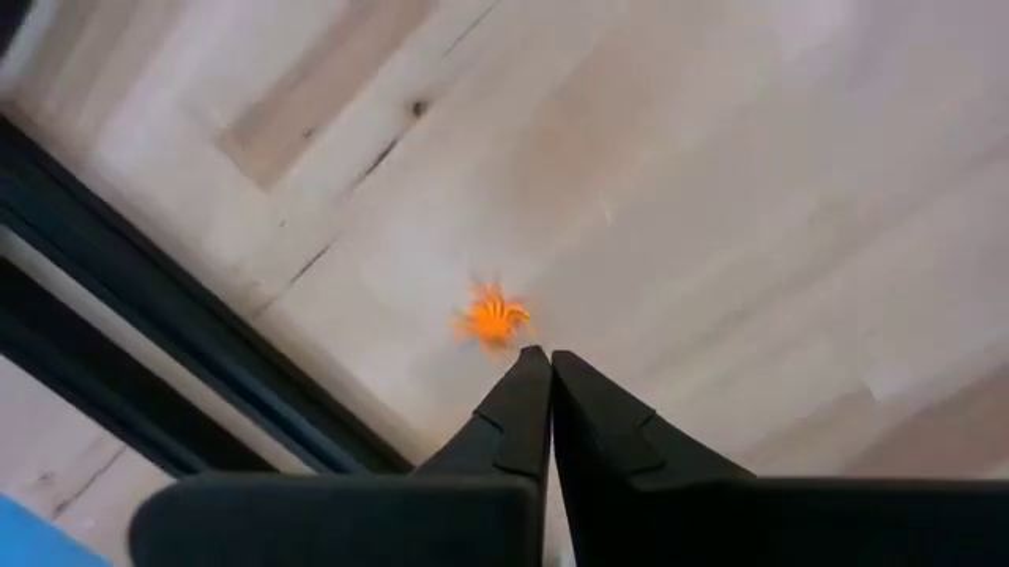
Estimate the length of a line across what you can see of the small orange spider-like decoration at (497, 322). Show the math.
True span ≈ 2.0 cm
Edge pixels: (470, 306), (516, 333)
Apparent span = √((516 - 470)² + (333 - 306)²) = 53 px
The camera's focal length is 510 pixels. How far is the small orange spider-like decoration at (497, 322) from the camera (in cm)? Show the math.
Distance = focal length × true span / apparent span = 510 × 2.0 / 53 = 19.2 cm
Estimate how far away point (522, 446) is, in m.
0.065
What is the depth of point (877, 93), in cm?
15.5
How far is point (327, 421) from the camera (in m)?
0.209
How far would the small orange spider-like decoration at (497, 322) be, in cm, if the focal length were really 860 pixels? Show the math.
Distance = focal length × true span / apparent span = 860 × 2.0 / 53 = 32.5 cm
